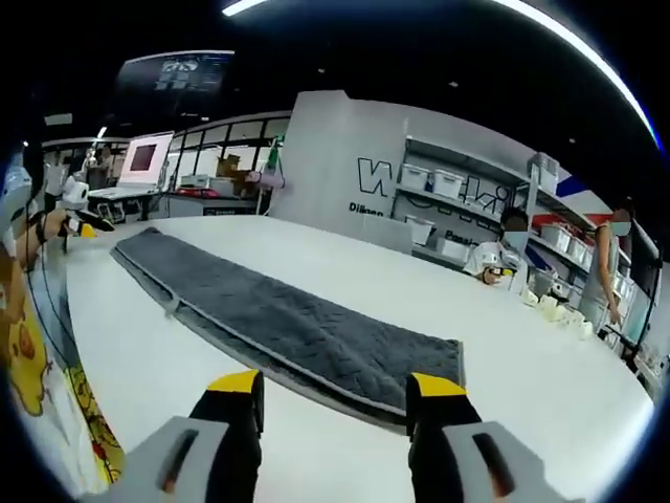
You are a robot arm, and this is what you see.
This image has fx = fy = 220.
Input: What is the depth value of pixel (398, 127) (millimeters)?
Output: 2384 millimeters or so.
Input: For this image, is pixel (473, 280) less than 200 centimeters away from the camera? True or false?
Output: true
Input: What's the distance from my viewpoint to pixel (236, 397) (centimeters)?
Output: Around 7.7 centimeters.
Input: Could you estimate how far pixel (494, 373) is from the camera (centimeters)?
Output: Around 25.5 centimeters.
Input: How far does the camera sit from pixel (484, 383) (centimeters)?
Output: That's 23.3 centimeters.
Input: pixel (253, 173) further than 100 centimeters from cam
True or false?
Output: true
